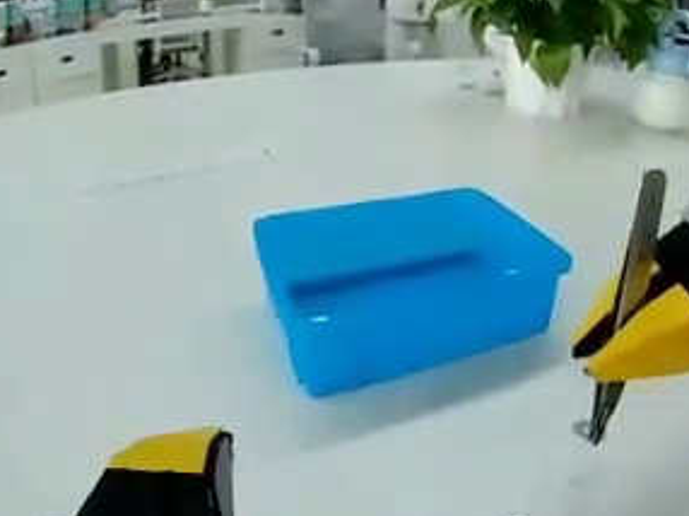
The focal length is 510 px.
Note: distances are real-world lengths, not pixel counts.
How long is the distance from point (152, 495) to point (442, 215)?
0.312 metres

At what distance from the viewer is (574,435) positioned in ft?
0.744

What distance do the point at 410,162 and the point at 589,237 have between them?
0.773ft

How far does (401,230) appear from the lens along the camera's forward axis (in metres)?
0.360

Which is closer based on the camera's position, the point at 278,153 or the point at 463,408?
the point at 463,408

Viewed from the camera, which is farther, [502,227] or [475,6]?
[475,6]

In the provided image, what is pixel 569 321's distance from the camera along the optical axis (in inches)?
12.04

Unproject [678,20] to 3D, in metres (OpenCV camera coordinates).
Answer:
(0.526, -0.384, 0.624)

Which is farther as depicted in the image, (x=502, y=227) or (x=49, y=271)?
(x=49, y=271)

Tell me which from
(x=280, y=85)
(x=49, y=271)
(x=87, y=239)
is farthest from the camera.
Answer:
(x=280, y=85)

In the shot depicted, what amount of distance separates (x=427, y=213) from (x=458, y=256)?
4.5 cm

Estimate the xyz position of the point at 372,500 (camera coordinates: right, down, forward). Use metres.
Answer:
(0.007, 0.108, 0.209)

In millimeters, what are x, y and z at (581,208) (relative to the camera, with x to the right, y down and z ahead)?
(230, -46, 455)

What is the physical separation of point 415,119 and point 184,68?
4.047m

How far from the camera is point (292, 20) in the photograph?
99.49 inches

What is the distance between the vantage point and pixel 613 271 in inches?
13.97

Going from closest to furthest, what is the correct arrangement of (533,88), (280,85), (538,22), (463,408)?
(463,408) < (538,22) < (533,88) < (280,85)

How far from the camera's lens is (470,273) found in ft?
1.179

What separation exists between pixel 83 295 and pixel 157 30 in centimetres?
263.4

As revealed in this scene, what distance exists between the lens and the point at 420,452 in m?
0.231

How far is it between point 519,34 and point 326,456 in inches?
26.28

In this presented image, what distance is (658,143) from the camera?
0.637 meters

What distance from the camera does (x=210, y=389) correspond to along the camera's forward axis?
0.901 ft
